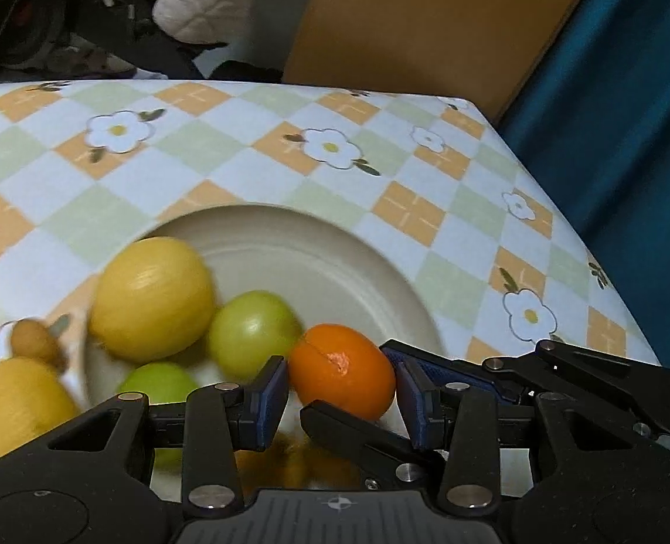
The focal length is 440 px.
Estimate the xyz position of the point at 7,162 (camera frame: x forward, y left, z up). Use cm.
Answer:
(24.8, 24.1, 7.9)

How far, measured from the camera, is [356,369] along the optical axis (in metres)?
0.15

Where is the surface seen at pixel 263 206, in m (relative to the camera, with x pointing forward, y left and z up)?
(0.265, 0.044, 0.040)

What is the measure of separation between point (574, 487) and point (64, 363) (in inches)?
8.94

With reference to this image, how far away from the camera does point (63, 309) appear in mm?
211

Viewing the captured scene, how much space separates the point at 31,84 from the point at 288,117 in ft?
0.82

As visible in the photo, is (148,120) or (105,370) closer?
(105,370)

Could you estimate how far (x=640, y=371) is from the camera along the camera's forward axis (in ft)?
0.46

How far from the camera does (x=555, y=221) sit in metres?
0.43

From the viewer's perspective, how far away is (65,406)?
0.469 feet

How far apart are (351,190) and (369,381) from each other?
0.735ft

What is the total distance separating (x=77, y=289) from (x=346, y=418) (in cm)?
17.9

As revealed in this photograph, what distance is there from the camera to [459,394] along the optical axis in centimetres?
10.8

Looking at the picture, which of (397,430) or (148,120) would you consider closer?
(397,430)

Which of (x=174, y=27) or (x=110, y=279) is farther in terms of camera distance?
(x=174, y=27)

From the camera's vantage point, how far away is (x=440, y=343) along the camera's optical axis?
24.9 centimetres

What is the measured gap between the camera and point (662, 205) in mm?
425

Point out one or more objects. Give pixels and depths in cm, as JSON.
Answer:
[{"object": "lemon", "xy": [152, 298], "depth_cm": 18.0}, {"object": "plate", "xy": [350, 267], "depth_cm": 27.7}, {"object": "table", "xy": [245, 160], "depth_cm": 32.9}, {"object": "orange", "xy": [342, 370], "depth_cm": 14.6}]
